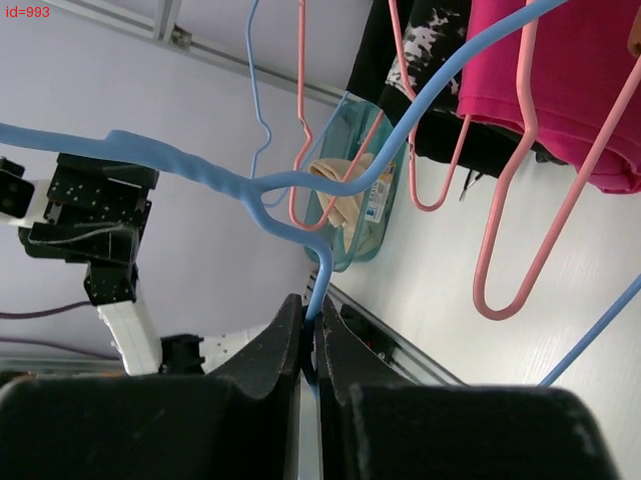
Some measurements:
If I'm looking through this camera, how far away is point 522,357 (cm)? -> 50.9
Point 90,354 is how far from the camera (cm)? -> 90.4
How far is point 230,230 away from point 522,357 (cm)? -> 68.5
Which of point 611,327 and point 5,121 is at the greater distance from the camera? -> point 5,121
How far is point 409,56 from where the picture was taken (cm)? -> 33.3
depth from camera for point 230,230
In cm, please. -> 95.8
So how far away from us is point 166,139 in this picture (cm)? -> 84.4
